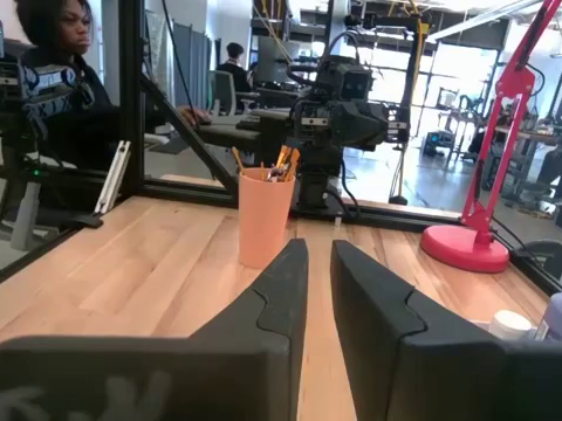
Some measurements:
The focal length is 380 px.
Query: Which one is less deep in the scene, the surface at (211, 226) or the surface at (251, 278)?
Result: surface at (251, 278)
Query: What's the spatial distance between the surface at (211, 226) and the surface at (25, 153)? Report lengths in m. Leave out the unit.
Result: 0.420
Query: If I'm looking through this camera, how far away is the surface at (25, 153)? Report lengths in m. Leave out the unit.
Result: 0.754
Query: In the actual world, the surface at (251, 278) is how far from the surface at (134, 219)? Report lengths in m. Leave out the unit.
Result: 0.267
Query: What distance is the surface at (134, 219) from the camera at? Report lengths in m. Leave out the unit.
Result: 0.653
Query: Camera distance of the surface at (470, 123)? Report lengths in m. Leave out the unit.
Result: 4.887
